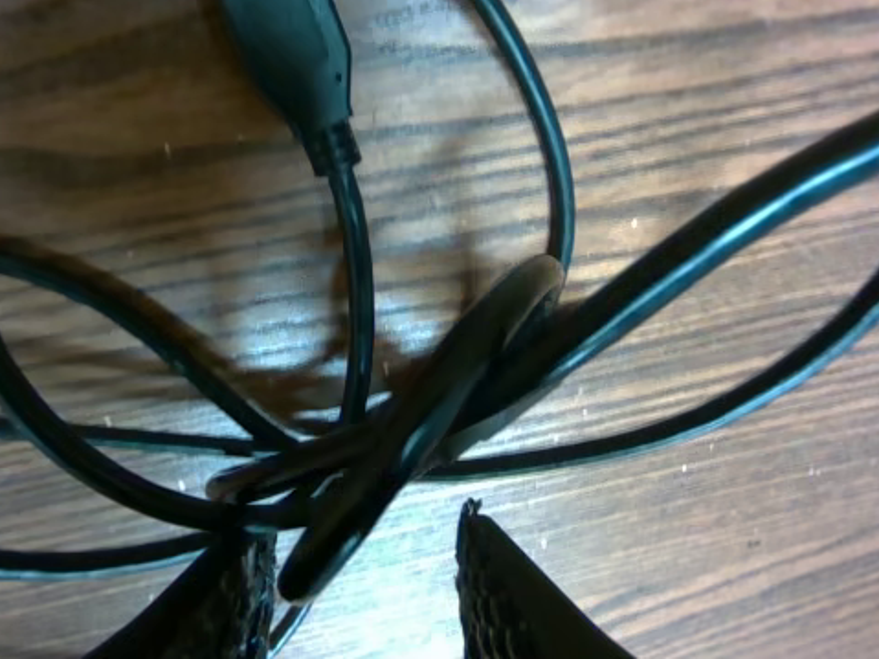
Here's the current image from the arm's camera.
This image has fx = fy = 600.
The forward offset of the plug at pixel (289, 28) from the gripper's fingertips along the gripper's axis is 0.029 m.
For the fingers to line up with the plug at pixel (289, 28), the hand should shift 0.012 m left.
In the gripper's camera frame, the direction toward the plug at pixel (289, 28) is up.
